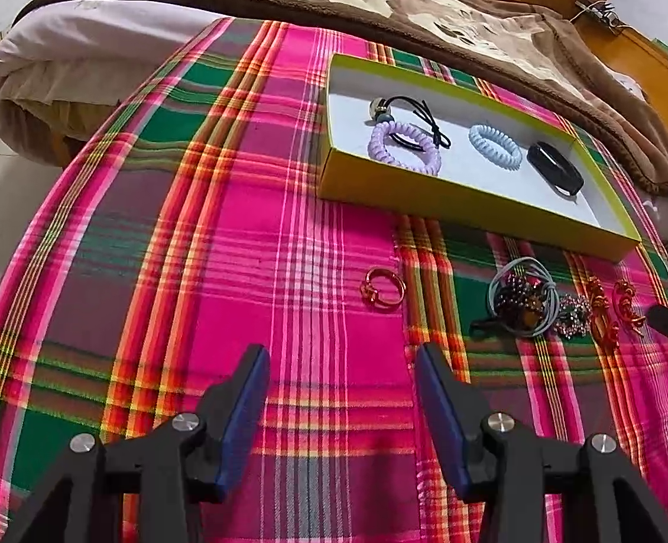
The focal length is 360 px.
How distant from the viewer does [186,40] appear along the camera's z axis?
0.406 m

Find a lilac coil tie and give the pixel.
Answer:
[406, 145]

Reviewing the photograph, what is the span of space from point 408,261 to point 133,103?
0.214 m

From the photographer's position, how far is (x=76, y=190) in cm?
15.9

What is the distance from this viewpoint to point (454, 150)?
10.63 inches

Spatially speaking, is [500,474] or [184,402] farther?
[184,402]

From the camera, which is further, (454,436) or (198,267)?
(198,267)

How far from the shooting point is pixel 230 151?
0.207 metres

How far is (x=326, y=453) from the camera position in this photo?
12.8 cm

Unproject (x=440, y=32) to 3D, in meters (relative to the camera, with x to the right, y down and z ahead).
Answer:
(0.262, -0.591, 0.735)

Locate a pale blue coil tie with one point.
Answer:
(496, 145)

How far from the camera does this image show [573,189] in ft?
0.935

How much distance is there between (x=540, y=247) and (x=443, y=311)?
0.112 meters

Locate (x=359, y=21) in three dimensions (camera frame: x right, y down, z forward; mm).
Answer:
(37, -384, 465)

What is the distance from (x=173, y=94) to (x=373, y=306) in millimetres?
206

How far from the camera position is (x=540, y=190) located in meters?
0.276

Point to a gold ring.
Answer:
(383,287)

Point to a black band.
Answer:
(555, 168)

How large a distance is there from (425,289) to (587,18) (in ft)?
7.214

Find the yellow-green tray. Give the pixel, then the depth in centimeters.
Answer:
[465,200], 19.9 centimeters

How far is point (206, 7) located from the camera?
43.3 cm

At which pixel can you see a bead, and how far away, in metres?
(409, 112), 0.289 metres

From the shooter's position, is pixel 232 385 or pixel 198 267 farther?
pixel 198 267
